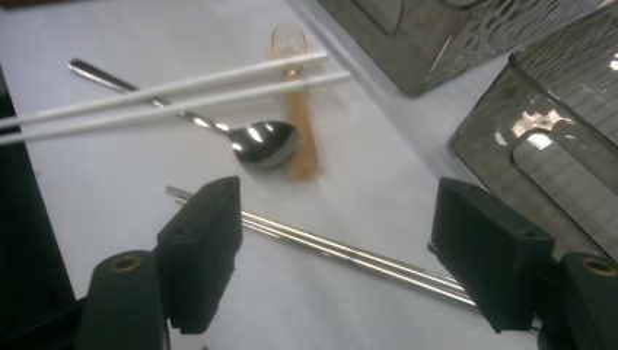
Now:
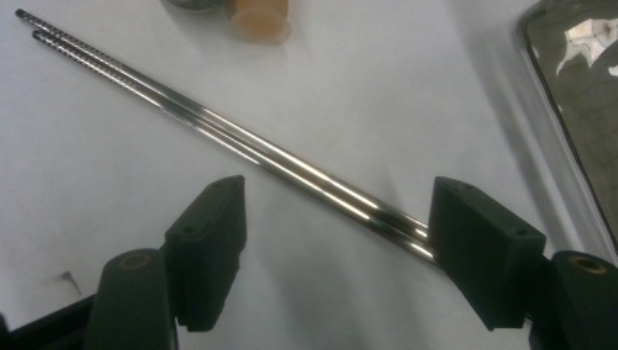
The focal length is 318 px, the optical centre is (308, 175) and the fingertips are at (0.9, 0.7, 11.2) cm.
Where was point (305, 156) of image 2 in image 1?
[338, 240]
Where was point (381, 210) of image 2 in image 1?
[397, 267]
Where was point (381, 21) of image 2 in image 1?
[370, 156]
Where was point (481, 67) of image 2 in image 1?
[435, 172]
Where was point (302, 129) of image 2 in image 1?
[339, 226]
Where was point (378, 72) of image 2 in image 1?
[375, 185]
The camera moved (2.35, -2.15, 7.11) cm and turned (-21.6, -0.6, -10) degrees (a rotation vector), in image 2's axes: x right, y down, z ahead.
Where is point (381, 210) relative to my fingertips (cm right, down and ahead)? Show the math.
In image 1: (397, 267)
Lens distortion: small
Without the rotation = (397, 267) rotated by (21.6, 0.6, 10) degrees = (390, 159)
Parallax in y = 159 - 210 = -51 px
Pixels from centre = 159 - 175 = -16 px
Depth = (focal length × move down - pixels from centre × move ahead) / parallax = (318 × (-2.15) - (-16) × 7.11) / (-51) = (-683.7 - (-113.76)) / (-51) = -569.94 / (-51) = 11.2 cm
Right of the camera = (x - centre x) × depth / focal length = (381 - 308) × 11.2 / 318 = 2.6 cm
Down from the camera = (y - centre y) × depth / focal length = (210 - 175) × 11.2 / 318 = 1.2 cm
From the fingertips = (right, down, depth) - fingertips = (2.6, 1.2, 11.2) - (0.9, 0.7, 11.2) = (1.7, 0.5, 0.0) cm
If I closed now, would that point be between the fingertips? yes
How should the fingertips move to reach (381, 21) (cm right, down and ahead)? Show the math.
In image 1: (370, 156)
Lens distortion: small, but the parallax is too slight for a reliable depth
Depth by eye ≈ 12.6 cm
Right of the camera = (x - centre x) × depth / focal length = (381 - 308) × 12.6 / 318 = 2.9 cm
Down from the camera = (y - centre y) × depth / focal length = (21 - 175) × 12.6 / 318 = -6.1 cm
From the fingertips = (right, down, depth) - fingertips = (2.9, -6.1, 12.6) - (0.9, 0.7, 11.2) = (2.0, -6.8, 1.4) cm
If I closed now, would that point be between the fingertips? no
